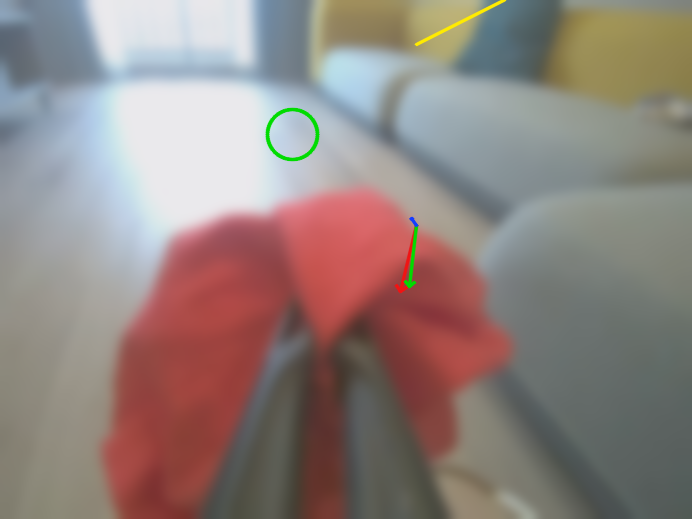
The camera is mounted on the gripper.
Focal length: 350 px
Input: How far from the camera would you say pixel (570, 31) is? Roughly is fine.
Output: 1.4 metres
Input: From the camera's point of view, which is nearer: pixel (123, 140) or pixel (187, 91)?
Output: pixel (123, 140)
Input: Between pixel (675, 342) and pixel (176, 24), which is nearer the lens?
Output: pixel (675, 342)
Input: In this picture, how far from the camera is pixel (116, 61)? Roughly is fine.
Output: 2.6 metres
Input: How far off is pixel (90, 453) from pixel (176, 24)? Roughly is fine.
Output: 3.2 metres
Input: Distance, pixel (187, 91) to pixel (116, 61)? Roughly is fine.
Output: 0.7 metres
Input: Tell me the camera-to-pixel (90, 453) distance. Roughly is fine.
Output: 0.5 metres
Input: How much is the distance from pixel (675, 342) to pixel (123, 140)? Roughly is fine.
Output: 1.9 metres
